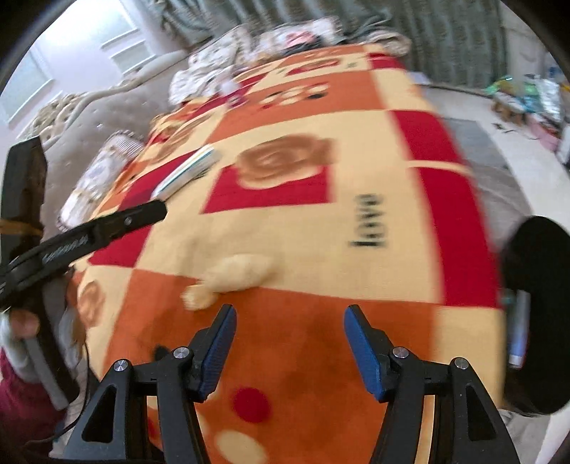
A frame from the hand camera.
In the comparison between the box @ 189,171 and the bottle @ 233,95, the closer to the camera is the box.
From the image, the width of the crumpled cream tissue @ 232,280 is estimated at 1.1 inches.
